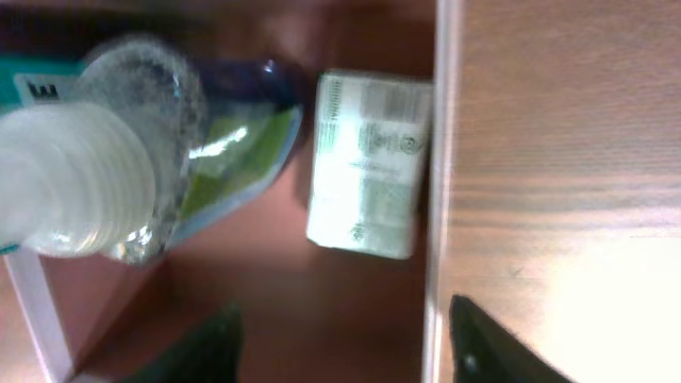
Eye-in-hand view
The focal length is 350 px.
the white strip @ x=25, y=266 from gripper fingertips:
16.9 centimeters.
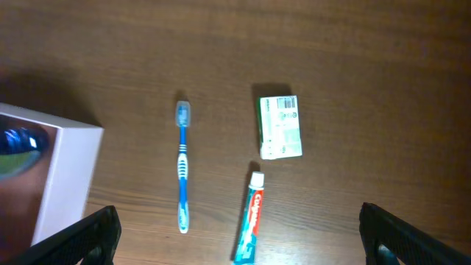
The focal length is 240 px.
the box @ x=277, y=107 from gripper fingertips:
25.3 centimeters.
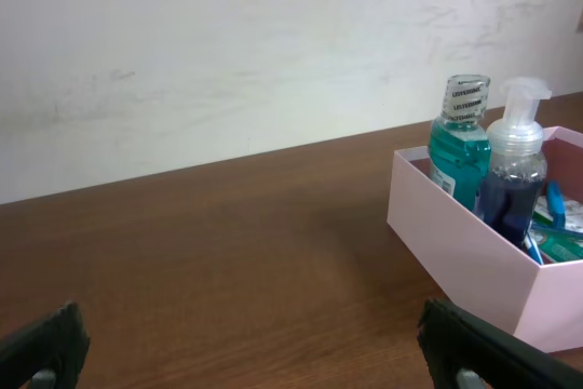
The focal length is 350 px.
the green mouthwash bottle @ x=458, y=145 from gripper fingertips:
26.9 centimeters.
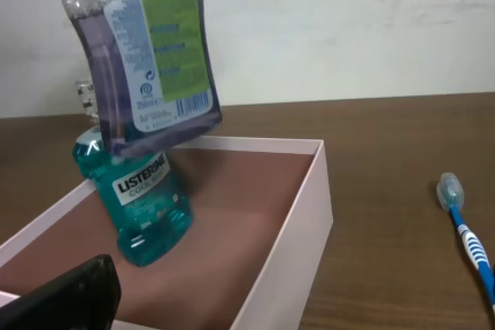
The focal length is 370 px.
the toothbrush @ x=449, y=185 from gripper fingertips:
30.2 centimeters.
